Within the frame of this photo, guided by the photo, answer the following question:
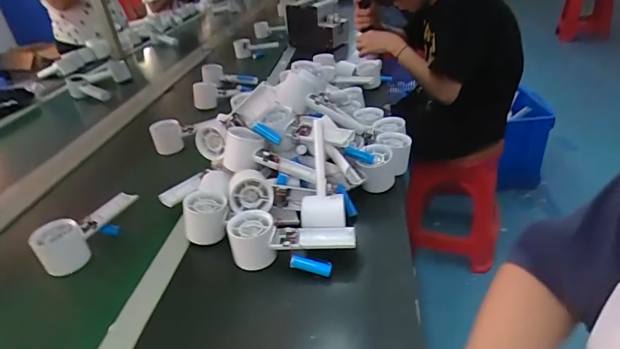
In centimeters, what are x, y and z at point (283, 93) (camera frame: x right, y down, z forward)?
(-4.6, -13.9, 69.0)

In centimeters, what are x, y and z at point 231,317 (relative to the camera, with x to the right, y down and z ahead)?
(-8.7, 15.7, 44.1)

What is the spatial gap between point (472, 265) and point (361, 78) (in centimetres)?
88.7

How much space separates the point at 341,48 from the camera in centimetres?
152.1

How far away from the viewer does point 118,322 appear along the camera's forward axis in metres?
0.46

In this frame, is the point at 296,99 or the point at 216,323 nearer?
the point at 216,323

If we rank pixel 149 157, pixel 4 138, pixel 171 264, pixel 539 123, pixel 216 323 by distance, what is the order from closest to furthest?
pixel 216 323 < pixel 171 264 < pixel 149 157 < pixel 4 138 < pixel 539 123

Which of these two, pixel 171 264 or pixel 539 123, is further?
pixel 539 123

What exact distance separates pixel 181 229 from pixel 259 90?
231mm

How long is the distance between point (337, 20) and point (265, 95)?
0.92 m

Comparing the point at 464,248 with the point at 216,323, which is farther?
the point at 464,248

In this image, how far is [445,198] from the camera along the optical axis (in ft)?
4.94

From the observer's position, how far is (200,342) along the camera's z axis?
0.42 m

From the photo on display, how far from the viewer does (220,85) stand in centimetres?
113.5

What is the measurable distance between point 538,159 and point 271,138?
1.69 metres

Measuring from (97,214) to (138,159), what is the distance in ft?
0.73

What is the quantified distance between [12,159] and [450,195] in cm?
158.9

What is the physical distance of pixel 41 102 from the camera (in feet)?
4.18

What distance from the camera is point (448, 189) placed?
4.722 feet

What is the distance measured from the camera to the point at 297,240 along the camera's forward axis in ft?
1.66

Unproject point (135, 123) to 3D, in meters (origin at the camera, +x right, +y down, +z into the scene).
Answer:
(-0.350, -0.101, 0.804)

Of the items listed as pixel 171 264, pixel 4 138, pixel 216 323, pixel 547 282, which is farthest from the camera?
pixel 4 138

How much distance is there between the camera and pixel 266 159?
59.2 centimetres
